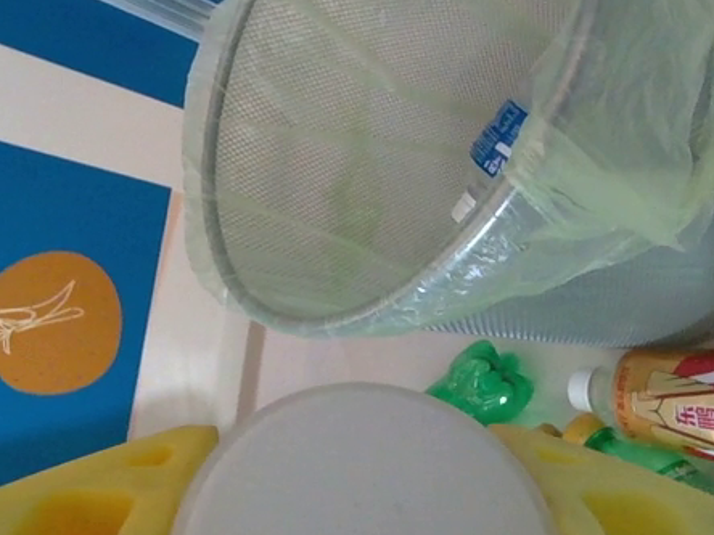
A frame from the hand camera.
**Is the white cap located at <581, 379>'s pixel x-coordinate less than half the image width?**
no

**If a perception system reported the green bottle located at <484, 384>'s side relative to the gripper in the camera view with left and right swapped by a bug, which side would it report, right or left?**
left

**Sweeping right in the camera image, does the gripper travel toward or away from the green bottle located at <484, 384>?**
toward

